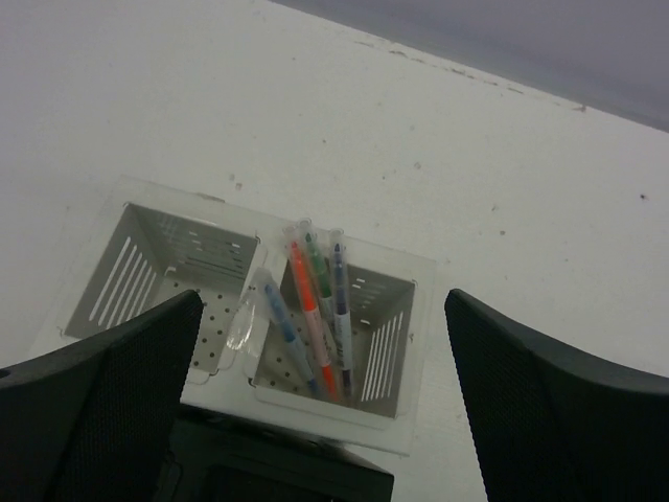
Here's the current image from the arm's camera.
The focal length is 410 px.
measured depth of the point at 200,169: 37.7 cm
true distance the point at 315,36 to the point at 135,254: 34.2 cm
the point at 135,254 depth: 24.6 cm
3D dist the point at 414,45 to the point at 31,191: 43.3 cm
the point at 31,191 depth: 34.4 cm
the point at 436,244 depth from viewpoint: 39.2 cm
